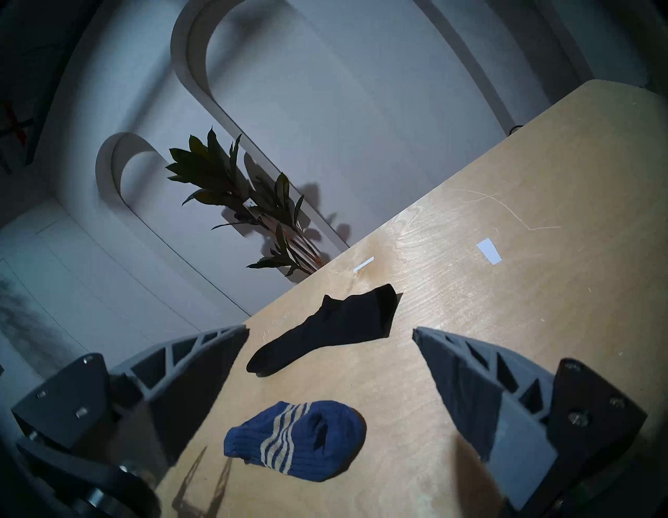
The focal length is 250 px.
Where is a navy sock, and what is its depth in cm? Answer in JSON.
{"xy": [294, 440], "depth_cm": 23.8}
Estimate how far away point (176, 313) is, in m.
2.369
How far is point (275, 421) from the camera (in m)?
0.278
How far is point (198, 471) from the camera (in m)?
0.320
